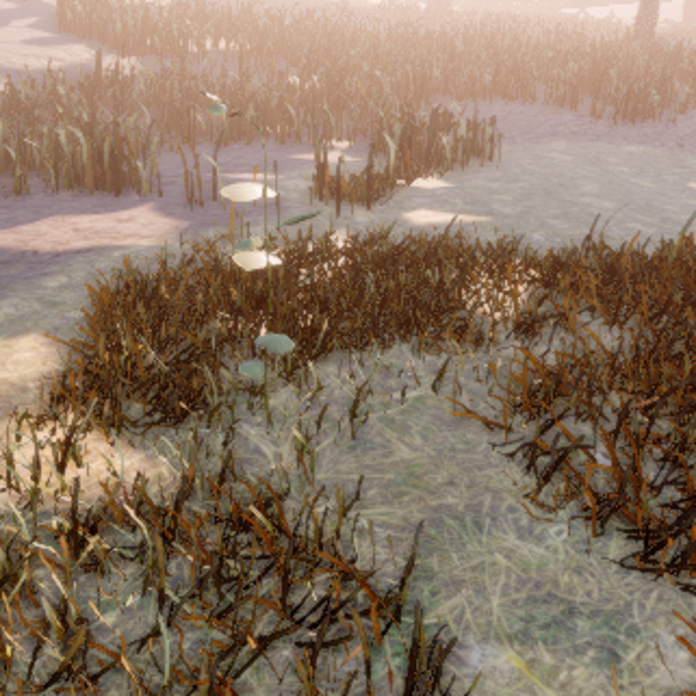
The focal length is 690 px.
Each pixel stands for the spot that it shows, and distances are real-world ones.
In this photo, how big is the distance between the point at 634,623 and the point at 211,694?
2023mm

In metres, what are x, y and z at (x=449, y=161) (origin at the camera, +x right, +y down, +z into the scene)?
(1.97, -3.71, 13.20)

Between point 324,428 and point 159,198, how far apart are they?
7.09 meters

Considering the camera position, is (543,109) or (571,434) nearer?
(571,434)

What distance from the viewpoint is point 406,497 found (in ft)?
14.7

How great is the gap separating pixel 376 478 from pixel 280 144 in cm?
1237

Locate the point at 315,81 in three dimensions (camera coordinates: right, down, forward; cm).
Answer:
(-103, -842, 2058)

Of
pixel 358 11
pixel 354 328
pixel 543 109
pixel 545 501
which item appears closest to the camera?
pixel 545 501

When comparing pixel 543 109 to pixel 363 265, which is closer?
pixel 363 265

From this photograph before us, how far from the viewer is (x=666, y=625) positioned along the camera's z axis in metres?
3.64

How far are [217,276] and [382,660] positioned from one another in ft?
13.9

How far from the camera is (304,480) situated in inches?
183

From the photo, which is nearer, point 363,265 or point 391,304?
point 391,304

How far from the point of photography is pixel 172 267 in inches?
290

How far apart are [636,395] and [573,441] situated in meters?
1.00

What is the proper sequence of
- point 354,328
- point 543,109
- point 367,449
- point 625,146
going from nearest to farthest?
1. point 367,449
2. point 354,328
3. point 625,146
4. point 543,109

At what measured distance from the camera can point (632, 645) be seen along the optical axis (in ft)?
11.7

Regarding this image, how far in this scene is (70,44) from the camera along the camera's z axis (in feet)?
67.2

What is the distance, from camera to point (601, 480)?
4.61 meters

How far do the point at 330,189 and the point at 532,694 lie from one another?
873 centimetres

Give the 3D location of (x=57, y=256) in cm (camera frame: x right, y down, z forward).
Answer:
(-354, -115, 821)

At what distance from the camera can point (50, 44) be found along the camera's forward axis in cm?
2019

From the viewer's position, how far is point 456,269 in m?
7.37
